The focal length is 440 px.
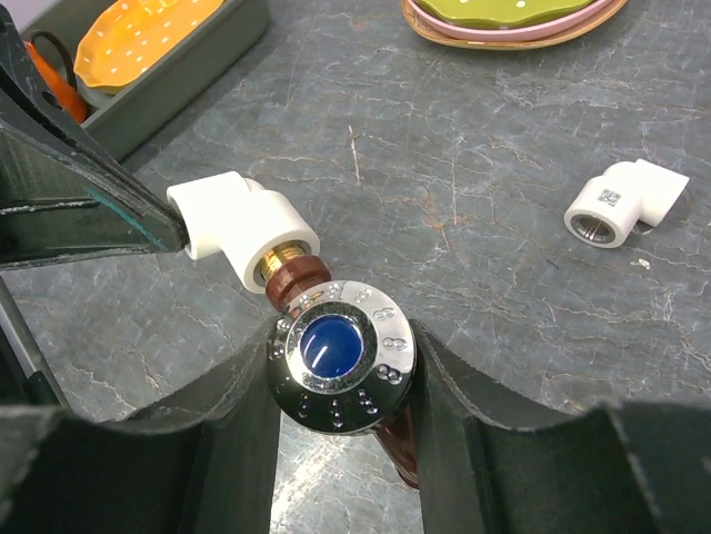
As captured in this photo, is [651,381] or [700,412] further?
[651,381]

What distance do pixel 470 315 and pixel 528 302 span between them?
0.04 m

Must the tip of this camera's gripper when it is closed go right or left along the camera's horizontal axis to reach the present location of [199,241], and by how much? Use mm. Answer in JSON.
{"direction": "left", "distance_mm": 62}

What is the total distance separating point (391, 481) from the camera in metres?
0.26

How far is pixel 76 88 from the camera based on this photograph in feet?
1.65

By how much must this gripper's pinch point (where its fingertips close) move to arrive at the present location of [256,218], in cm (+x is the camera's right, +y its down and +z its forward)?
(-3.8, -4.1, 2.9)

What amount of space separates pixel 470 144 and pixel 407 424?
265 mm

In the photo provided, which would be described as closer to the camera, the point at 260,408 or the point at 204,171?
the point at 260,408

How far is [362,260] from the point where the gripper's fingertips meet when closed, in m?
0.18

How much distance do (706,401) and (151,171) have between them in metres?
0.48

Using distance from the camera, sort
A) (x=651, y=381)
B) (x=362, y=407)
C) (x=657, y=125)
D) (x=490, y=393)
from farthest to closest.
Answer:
(x=657, y=125) > (x=651, y=381) > (x=362, y=407) > (x=490, y=393)

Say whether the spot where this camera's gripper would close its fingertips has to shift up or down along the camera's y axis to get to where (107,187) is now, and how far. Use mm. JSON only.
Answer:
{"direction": "up", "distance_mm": 53}

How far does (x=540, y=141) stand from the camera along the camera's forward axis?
1.079 feet

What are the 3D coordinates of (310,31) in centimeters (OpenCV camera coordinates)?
(-4.6, -25.4, 46.4)

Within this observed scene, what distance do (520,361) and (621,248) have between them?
0.328ft

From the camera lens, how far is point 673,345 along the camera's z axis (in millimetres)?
248

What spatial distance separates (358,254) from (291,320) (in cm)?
20.3

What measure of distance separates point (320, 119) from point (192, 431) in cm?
37.9

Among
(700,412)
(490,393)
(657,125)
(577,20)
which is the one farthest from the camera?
(577,20)

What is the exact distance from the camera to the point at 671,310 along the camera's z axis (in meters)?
0.26

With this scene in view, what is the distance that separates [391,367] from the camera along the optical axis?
0.12 meters

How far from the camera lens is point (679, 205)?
0.28 metres

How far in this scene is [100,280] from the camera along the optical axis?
395 millimetres

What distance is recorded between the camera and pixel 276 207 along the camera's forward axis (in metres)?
0.18

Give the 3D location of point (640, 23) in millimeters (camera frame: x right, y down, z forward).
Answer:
(233, -198, 349)

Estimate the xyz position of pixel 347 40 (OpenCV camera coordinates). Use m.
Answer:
(-0.006, -0.232, 0.441)
